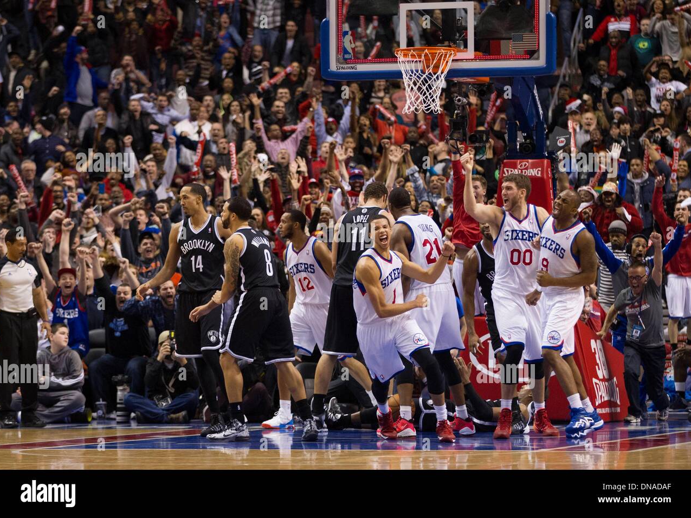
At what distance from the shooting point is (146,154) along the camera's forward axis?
1991cm

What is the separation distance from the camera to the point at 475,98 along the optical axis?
1923 centimetres

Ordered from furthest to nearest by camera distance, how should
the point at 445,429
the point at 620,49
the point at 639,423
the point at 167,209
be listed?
the point at 620,49
the point at 167,209
the point at 639,423
the point at 445,429

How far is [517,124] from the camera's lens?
13.2 meters

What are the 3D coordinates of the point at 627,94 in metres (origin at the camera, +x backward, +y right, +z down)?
(-19.36, 5.08, -2.98)

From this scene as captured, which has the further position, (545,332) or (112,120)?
(112,120)

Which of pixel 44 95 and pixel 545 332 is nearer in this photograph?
pixel 545 332

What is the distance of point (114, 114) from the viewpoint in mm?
20861

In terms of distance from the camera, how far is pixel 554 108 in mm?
20358

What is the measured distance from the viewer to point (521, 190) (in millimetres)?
11171

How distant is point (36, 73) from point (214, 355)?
45.1ft

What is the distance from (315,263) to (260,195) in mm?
4622

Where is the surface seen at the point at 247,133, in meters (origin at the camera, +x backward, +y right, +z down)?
(-19.14, -1.75, -2.24)

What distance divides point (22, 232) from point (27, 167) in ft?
14.7

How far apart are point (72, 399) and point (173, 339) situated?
157 centimetres

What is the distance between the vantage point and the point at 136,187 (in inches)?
733

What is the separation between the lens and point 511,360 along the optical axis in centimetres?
1080

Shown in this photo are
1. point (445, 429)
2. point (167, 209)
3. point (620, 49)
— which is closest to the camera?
point (445, 429)

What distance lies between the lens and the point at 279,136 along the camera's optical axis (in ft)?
61.5

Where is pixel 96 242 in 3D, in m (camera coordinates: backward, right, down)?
(-16.66, -3.86, -0.26)

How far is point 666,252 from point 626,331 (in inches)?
45.7

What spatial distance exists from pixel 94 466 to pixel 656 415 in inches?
320

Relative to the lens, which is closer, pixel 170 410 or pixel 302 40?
pixel 170 410
